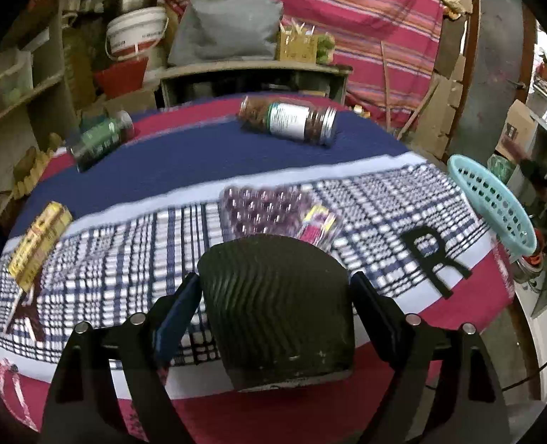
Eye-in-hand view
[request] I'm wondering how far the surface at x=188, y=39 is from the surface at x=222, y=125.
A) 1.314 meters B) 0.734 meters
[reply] B)
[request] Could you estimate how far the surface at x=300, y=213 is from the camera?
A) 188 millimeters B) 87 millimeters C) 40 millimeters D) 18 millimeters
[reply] A)
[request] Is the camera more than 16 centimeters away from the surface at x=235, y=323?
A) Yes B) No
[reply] B)
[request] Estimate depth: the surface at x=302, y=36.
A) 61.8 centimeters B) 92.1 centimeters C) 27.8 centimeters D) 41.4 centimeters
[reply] A)
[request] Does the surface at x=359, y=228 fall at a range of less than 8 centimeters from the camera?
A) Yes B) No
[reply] B)
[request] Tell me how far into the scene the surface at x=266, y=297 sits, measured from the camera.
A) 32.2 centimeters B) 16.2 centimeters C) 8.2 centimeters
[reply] C)
